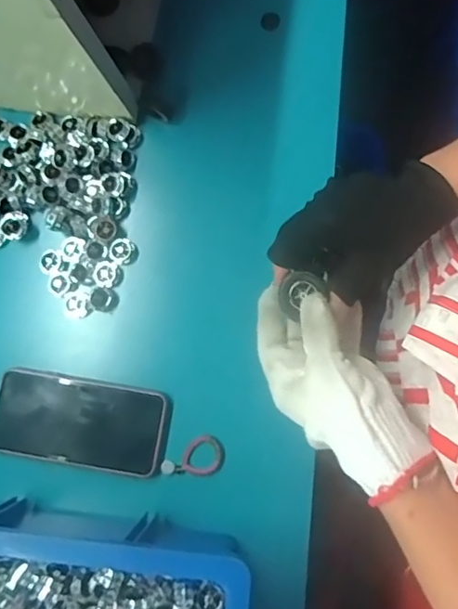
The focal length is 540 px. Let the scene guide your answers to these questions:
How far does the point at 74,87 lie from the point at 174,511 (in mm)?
457

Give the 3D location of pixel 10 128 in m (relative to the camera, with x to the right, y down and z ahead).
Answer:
(-0.246, -0.201, 0.600)

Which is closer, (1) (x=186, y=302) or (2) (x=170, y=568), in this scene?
(2) (x=170, y=568)

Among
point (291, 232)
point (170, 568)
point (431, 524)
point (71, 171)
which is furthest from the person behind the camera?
point (71, 171)

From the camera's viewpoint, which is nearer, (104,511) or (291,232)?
(291,232)

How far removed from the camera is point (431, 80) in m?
1.075

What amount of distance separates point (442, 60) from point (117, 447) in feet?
3.308

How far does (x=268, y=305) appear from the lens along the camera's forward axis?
0.421m

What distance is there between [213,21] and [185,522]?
53.0 centimetres

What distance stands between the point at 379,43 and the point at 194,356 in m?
0.856

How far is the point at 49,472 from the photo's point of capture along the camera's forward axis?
1.987 feet

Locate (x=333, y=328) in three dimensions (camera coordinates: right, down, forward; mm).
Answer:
(74, 15, 383)

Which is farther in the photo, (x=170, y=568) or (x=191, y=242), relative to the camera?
(x=191, y=242)

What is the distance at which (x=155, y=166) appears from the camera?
598mm

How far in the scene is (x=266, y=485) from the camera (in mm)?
575

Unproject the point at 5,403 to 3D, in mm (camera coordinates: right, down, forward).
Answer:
(-223, 94, 575)

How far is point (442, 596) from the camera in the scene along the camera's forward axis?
1.117ft

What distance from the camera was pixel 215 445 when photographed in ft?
1.817

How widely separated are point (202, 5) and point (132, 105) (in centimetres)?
15.9

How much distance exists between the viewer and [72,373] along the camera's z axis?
572mm

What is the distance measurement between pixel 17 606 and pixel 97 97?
47.9 centimetres

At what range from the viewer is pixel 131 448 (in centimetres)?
56.0

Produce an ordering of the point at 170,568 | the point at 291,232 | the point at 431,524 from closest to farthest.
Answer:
1. the point at 431,524
2. the point at 291,232
3. the point at 170,568
